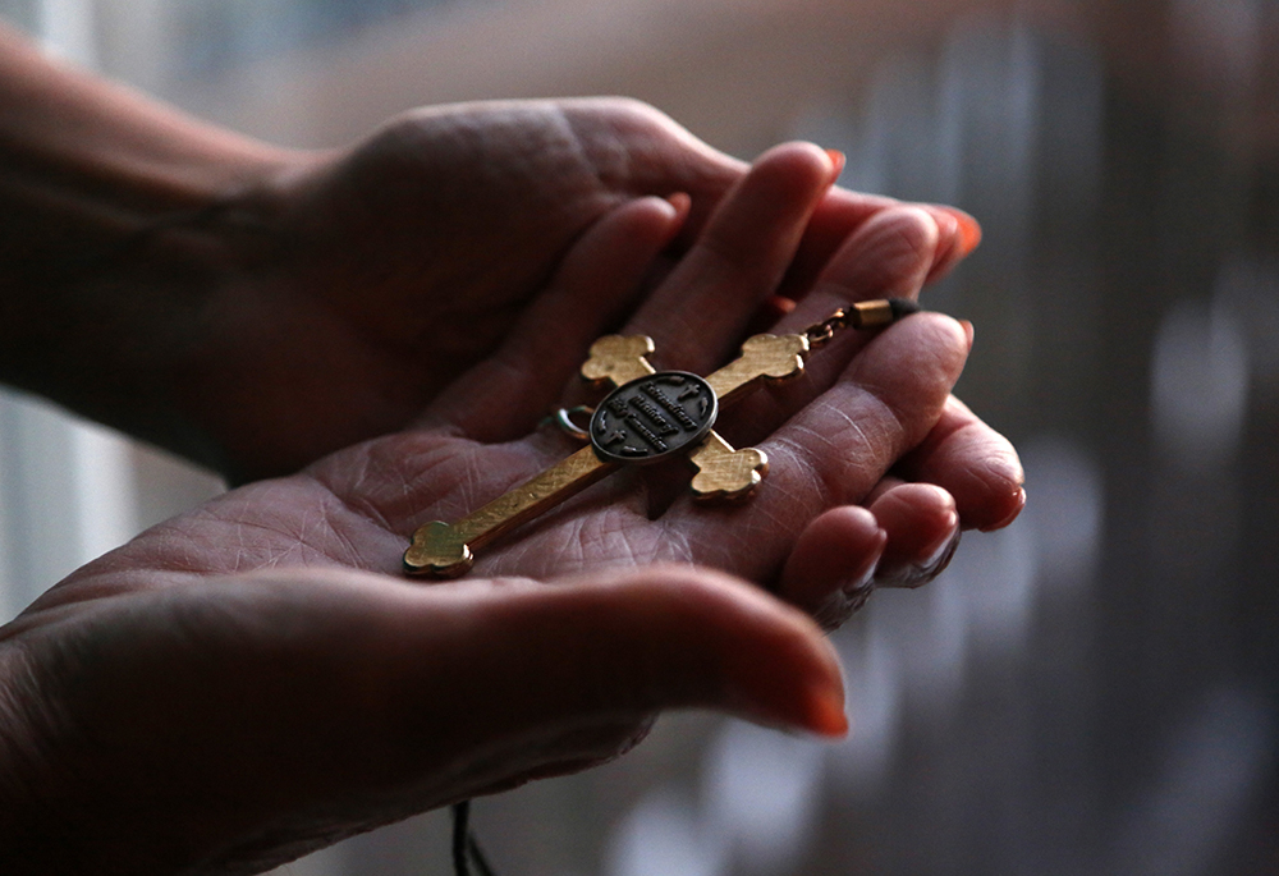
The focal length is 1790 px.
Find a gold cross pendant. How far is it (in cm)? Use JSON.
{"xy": [646, 432], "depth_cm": 29.4}
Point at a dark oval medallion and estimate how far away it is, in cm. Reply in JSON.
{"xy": [654, 417], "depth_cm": 29.7}
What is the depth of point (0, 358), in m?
0.36
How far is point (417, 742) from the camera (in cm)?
22.7
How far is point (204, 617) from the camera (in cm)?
23.0
